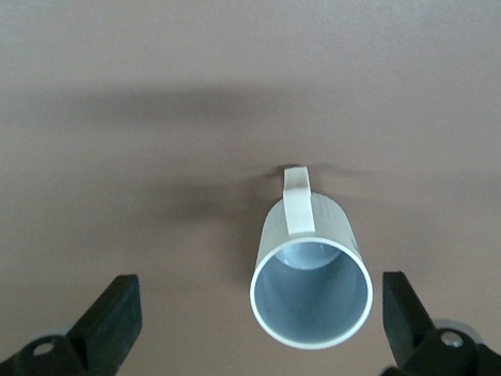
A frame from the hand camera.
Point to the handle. column 298, row 197
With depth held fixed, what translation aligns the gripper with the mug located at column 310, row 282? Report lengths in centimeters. 3.0 cm to the right; 9.2 cm down.
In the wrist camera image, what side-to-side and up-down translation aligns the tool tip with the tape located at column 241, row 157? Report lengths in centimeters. I don't see any tape in this image.
